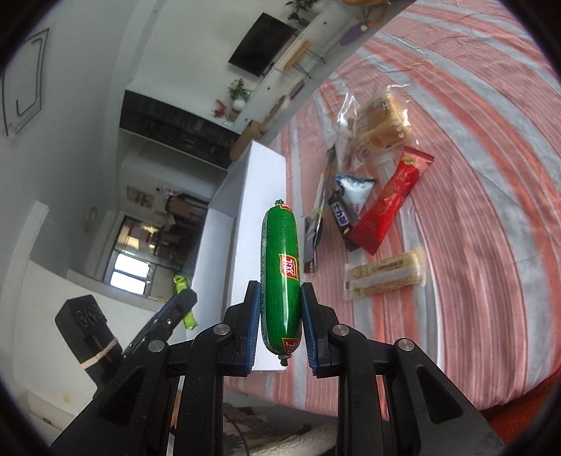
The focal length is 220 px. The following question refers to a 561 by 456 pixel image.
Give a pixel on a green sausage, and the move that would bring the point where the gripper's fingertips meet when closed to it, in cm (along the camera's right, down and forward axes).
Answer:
[281,277], offset (0.1, -1.3, -1.8)

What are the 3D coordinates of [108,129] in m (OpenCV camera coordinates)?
(-2.780, -1.693, 2.445)

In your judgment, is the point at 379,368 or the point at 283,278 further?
the point at 283,278

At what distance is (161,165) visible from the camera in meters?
3.93

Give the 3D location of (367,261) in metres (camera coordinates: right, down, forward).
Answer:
(0.106, 0.034, 0.237)

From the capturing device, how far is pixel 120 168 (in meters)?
3.50

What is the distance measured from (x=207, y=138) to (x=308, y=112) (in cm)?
305.3

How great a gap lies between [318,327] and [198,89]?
3.36 metres

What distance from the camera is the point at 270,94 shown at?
242.0 cm

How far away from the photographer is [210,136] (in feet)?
10.01

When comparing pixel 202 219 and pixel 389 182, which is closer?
pixel 389 182

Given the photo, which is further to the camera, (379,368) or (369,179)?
(369,179)

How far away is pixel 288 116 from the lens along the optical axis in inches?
85.04

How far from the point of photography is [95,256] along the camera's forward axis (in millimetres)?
3511

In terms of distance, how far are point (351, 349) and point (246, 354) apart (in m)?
0.04

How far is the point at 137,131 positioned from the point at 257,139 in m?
2.12

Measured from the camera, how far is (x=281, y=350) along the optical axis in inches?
3.74

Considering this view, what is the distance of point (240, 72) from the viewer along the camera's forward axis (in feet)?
7.50
